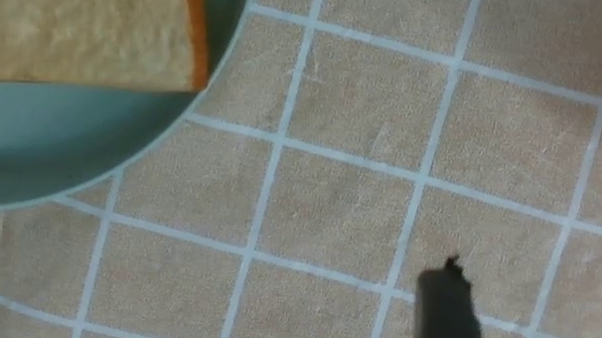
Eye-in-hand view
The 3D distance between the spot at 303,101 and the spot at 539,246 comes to 0.091 m.
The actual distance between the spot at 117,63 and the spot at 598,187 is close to 0.158 m.
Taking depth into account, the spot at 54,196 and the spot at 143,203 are 0.031 m apart.
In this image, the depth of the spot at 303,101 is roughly 0.299 m.
